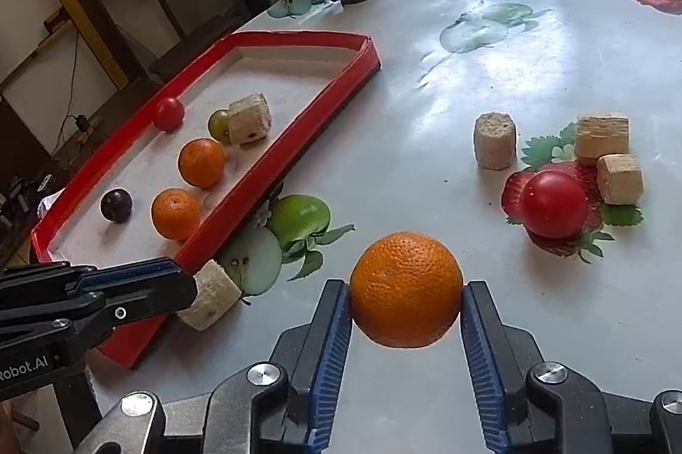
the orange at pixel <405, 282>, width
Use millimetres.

31

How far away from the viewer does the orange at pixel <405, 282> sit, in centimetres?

11.3

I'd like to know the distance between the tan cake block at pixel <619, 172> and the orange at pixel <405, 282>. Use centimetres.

13.0

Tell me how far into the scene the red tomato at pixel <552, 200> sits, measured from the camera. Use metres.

0.187

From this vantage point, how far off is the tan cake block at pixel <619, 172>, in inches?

7.4

